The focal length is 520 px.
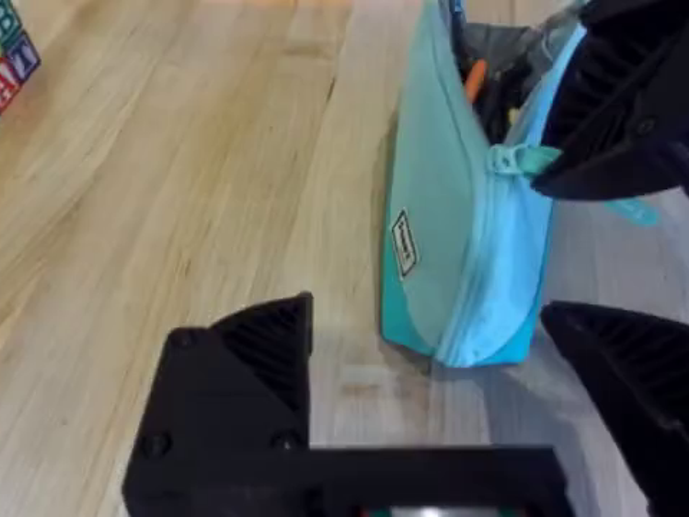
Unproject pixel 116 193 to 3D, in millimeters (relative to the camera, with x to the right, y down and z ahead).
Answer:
(-147, -42, 331)

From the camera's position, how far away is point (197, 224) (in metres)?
0.321

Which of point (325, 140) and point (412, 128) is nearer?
point (412, 128)

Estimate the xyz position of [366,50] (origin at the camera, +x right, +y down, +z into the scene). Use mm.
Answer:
(17, -164, 416)

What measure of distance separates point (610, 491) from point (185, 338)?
0.730ft

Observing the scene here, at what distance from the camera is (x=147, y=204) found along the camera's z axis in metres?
0.327

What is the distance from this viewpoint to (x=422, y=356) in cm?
28.2

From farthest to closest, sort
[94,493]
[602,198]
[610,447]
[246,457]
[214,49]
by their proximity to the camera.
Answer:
1. [214,49]
2. [610,447]
3. [94,493]
4. [602,198]
5. [246,457]

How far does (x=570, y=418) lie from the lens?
0.269 meters

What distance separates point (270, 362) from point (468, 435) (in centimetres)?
16.3

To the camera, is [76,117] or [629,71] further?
[76,117]

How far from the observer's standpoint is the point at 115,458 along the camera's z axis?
246mm

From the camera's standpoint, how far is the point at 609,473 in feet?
0.839

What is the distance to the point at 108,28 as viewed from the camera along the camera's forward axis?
1.379 feet

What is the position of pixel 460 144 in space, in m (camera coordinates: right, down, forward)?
(0.052, -0.052, 0.241)

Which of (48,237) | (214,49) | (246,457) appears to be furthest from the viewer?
(214,49)

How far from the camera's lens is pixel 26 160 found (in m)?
0.342

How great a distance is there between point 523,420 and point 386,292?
0.094 m

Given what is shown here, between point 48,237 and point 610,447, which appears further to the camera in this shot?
point 48,237

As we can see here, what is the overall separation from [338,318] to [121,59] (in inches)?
10.85

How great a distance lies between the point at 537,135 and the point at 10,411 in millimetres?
286

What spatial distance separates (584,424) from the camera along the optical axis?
0.267 metres

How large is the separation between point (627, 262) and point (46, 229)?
35.3cm
